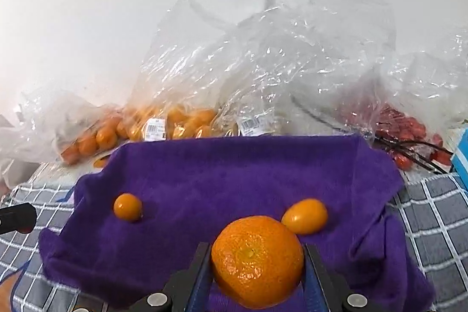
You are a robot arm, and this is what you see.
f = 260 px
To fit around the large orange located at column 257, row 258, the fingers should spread 39 millimetres.
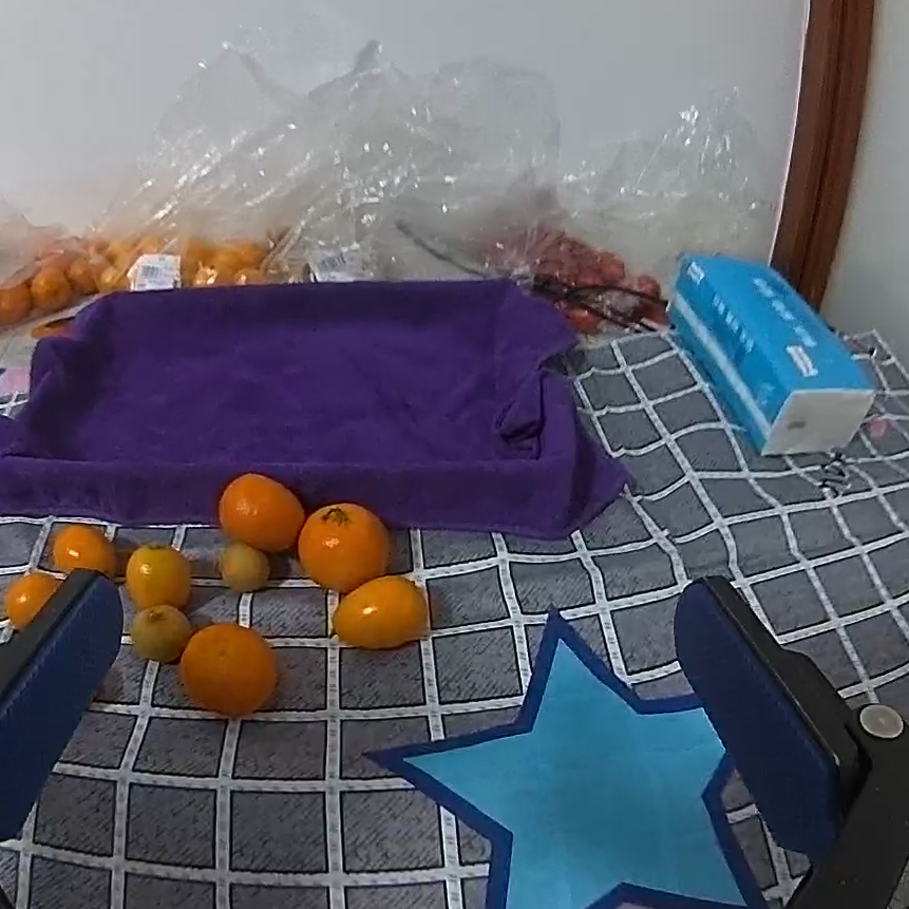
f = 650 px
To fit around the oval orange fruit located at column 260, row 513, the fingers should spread 41 millimetres.
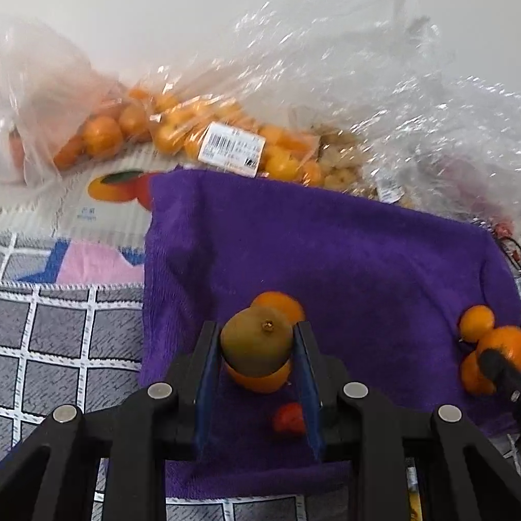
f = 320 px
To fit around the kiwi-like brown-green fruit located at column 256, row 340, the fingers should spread 26 millimetres.
